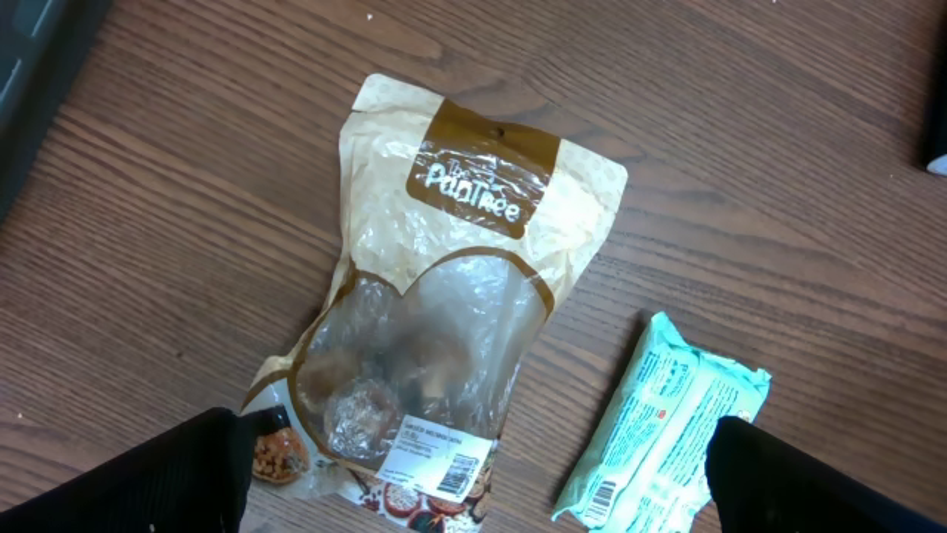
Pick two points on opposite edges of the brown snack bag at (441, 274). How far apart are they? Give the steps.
True size ~ 20.7 cm
Opposite edges: (359, 503), (496, 123)
Apparent size = sqrt((496 - 359)**2 + (503 - 123)**2) = 404 px
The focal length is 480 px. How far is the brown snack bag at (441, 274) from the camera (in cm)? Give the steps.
Distance from the camera = focal length * true size / apparent size = 480 * 20.7 / 404 = 24.6 cm
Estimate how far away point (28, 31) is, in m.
0.21
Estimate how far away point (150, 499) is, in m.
0.07
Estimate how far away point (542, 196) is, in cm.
25.8
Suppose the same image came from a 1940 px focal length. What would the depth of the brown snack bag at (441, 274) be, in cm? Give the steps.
Distance from the camera = focal length * true size / apparent size = 1940 * 20.7 / 404 = 99.4 cm
